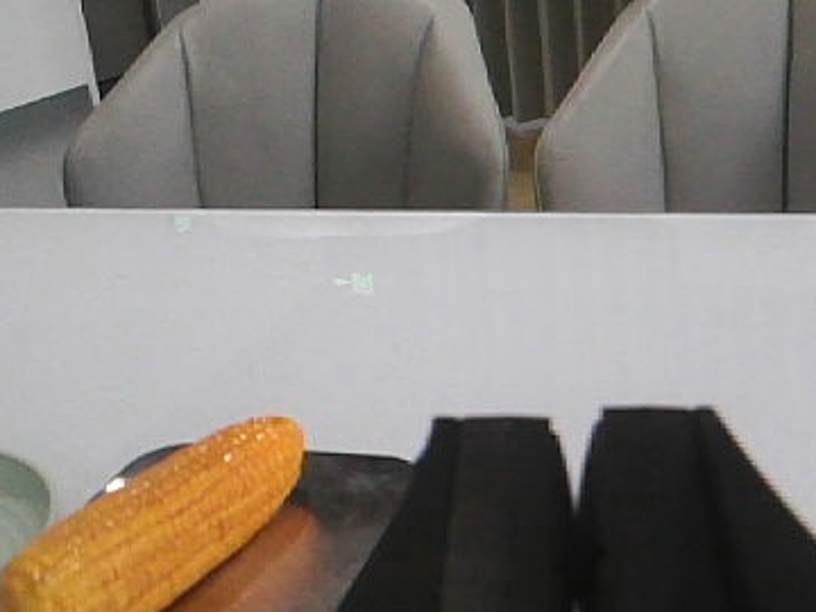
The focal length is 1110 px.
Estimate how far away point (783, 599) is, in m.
0.083
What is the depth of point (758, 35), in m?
1.178
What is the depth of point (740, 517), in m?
0.094
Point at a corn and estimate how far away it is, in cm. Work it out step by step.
Position in the image: (114, 563)
Opposite edges: (114, 492), (189, 589)
Span in pixels = √((189 − 114)² + (589 − 492)²) = 123 px
Actual span ≈ 4.3 cm
Distance = focal length × actual span ÷ span in pixels = 1110 × 4.3 ÷ 123 = 38.8 cm
